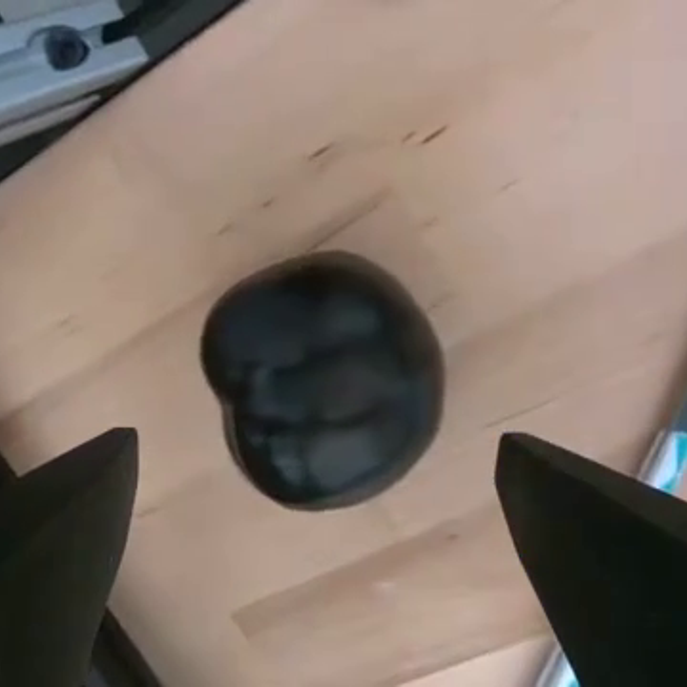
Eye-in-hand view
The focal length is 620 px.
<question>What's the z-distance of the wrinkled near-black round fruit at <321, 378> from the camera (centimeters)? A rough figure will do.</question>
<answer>12 cm</answer>
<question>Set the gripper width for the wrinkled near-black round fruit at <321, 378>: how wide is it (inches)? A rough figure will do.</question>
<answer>2 in</answer>
